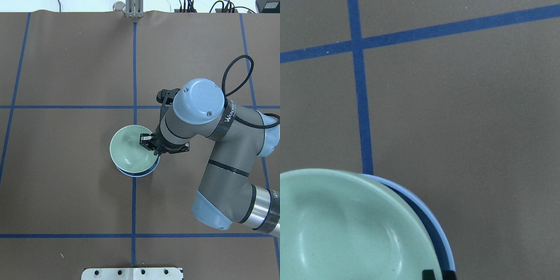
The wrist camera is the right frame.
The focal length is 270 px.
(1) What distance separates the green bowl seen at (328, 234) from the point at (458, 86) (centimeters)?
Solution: roughly 15.3 cm
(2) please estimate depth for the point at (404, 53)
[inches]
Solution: Looks like 9.2 in.
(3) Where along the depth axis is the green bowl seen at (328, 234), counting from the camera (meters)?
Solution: Close to 0.191 m.
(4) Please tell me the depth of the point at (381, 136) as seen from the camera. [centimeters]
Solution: It's 23.6 cm away.
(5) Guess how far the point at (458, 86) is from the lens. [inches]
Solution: Depth: 8.9 in.
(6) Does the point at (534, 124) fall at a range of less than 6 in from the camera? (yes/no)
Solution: no
